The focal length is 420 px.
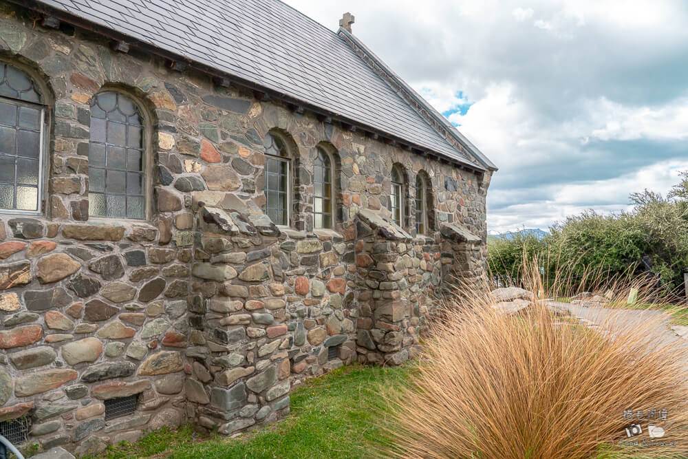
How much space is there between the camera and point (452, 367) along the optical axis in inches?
145

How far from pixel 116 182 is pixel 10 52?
1.50 meters

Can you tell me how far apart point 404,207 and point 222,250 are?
5.62 m

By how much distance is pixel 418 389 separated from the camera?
477cm

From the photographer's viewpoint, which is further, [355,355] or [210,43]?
[355,355]

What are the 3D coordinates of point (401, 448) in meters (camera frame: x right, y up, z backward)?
(0.48, -1.84, -3.54)

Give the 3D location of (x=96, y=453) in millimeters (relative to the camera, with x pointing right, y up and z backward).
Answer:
(-2560, -2314, -4355)

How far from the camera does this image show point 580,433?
115 inches

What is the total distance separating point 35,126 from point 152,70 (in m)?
1.40

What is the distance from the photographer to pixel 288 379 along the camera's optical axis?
5520 mm

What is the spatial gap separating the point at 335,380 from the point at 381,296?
1680mm

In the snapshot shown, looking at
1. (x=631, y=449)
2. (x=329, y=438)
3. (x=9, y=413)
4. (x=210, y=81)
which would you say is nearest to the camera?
(x=631, y=449)

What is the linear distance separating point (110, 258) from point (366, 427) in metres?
3.45

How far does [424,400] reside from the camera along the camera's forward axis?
12.3ft

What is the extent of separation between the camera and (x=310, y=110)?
22.6 feet

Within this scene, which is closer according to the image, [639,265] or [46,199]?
[46,199]

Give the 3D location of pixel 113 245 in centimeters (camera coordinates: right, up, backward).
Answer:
(-250, -17, -455)

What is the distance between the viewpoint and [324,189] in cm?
769

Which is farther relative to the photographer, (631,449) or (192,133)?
(192,133)

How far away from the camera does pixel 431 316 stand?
9742 mm

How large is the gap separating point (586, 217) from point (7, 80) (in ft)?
55.8

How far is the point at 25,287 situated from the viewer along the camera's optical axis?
12.9ft

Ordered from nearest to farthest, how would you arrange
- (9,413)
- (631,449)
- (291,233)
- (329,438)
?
(631,449) → (9,413) → (329,438) → (291,233)
